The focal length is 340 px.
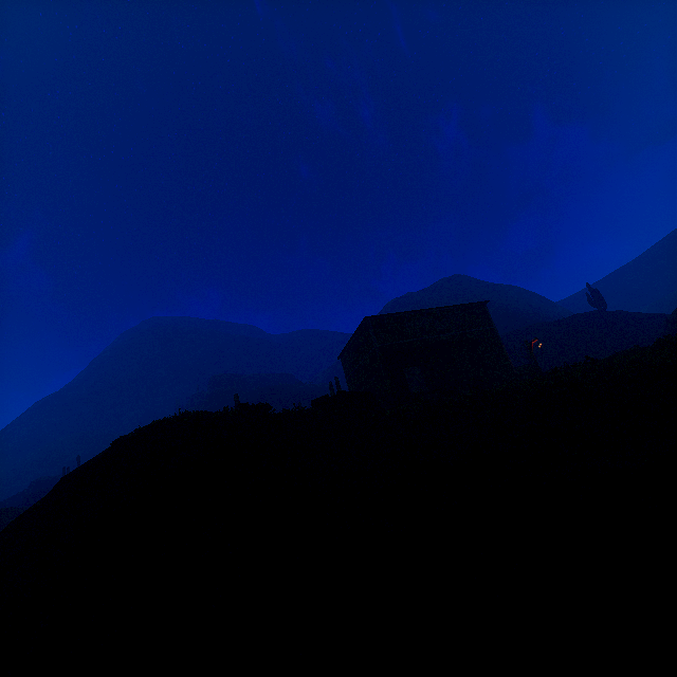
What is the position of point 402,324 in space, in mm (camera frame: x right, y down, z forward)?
(4540, -1013, 24016)

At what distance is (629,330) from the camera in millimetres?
35875

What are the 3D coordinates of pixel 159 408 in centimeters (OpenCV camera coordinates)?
(-4204, 1650, 7938)

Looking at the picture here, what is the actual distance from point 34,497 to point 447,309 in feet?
160

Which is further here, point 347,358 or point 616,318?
point 616,318

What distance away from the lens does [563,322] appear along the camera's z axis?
3922cm

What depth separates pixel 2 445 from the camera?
237ft

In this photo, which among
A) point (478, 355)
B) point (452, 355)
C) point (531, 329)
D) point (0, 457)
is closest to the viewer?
point (478, 355)

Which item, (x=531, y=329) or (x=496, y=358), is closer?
(x=496, y=358)

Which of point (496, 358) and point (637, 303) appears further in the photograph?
point (637, 303)

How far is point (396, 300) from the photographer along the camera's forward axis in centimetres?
7756

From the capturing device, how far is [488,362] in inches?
962

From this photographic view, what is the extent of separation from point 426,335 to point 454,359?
2.51 meters

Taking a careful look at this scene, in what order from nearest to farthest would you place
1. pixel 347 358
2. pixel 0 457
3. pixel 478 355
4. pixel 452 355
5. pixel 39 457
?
pixel 478 355
pixel 452 355
pixel 347 358
pixel 39 457
pixel 0 457

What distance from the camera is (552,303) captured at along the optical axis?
63.6 metres

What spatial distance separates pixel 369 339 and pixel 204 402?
45.1 m

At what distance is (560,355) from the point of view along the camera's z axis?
36156mm

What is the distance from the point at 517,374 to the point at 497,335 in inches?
199

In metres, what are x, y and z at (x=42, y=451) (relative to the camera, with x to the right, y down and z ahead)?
(-52.98, 20.19, 60.66)

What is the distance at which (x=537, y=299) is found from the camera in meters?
63.2

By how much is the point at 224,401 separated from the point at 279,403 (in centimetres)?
1022

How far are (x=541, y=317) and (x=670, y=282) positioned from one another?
49989 mm

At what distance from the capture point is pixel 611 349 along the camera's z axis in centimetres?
3422
